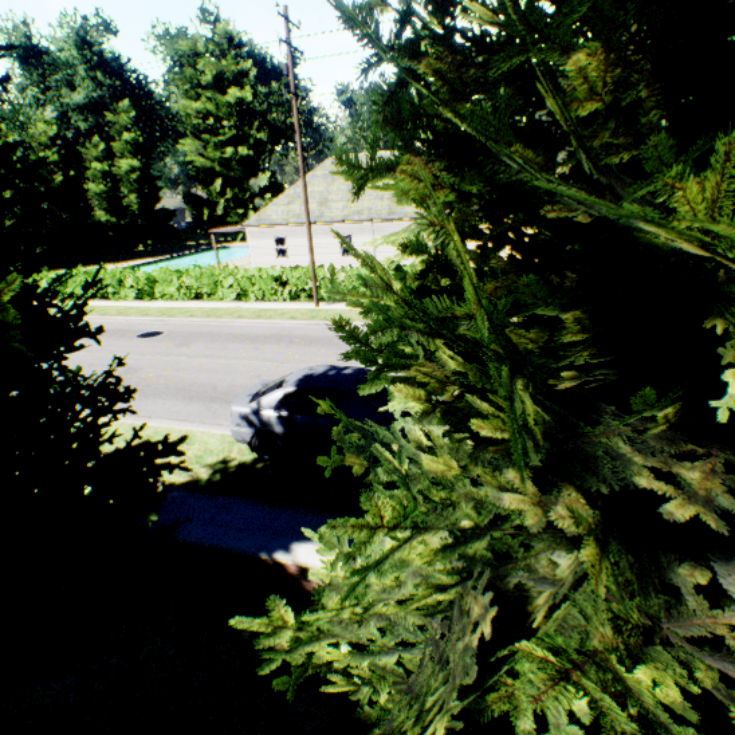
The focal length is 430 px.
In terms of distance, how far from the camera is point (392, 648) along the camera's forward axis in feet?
8.93

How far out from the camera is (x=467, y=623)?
2.22m

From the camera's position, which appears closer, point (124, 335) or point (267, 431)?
point (267, 431)

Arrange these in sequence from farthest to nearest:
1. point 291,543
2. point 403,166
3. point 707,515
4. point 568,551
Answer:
point 291,543, point 568,551, point 403,166, point 707,515

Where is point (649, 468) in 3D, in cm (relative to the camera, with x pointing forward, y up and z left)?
(213, -50, -139)

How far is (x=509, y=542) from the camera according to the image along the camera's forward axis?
2.50m

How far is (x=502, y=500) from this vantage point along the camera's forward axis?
6.83ft

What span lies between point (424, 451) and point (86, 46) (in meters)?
67.4

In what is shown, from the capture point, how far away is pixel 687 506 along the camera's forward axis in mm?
1249

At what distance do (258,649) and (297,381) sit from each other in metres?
4.56

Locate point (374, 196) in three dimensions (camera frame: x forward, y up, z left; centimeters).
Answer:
(2906, 1174, -49)

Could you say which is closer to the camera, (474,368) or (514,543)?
(474,368)

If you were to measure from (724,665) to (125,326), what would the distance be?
886 inches

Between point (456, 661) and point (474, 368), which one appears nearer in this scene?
point (474, 368)

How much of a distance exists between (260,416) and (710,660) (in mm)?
7772

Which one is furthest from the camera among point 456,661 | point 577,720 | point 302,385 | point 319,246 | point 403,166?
point 319,246

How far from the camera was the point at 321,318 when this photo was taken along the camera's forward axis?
61.5ft

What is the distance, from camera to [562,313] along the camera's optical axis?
140 centimetres

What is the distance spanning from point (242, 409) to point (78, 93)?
59735mm

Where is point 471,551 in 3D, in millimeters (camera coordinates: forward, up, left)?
(2431, -1027, -579)

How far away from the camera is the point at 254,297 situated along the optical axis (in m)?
22.3

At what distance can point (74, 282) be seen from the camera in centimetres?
2631

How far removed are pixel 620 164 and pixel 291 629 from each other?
291cm
